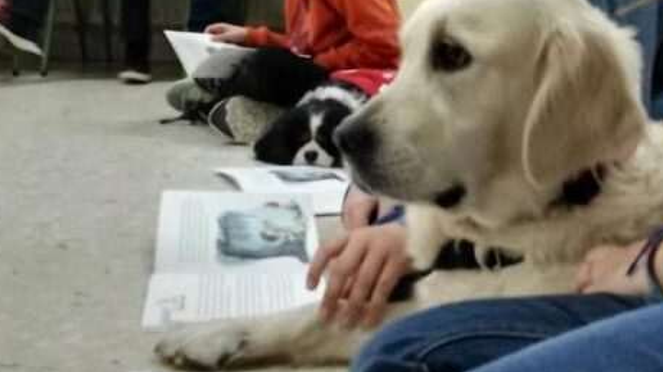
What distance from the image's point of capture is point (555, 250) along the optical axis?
1117 mm

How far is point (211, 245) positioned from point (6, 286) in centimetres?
33

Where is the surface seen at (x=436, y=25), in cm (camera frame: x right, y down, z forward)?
(11, -17, 117)

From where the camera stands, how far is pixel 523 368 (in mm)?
690

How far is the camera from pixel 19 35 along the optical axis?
4.78m

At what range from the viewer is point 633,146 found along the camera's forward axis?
43.2 inches

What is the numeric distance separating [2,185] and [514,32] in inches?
67.1

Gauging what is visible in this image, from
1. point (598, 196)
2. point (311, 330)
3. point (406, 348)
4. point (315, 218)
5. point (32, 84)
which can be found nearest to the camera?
point (406, 348)

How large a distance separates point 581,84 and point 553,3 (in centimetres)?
9

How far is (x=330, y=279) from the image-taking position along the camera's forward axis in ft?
4.42

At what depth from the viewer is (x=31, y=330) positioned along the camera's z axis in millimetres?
1640

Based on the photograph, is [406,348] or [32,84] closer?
[406,348]

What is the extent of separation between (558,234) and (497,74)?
17cm

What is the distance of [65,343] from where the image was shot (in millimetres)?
1589

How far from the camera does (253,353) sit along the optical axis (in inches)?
57.4

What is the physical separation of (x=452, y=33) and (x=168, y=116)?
2.61 meters

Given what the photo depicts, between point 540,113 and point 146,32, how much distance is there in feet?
12.7

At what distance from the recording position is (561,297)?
96cm

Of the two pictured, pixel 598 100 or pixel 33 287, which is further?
pixel 33 287

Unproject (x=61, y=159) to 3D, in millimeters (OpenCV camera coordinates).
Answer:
(-668, -67, 2868)

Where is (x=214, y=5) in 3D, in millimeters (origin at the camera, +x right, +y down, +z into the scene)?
(-476, -739, 4671)

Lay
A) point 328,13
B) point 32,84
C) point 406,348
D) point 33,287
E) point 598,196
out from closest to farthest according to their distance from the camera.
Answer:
point 406,348, point 598,196, point 33,287, point 328,13, point 32,84

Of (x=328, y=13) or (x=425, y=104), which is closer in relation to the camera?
(x=425, y=104)
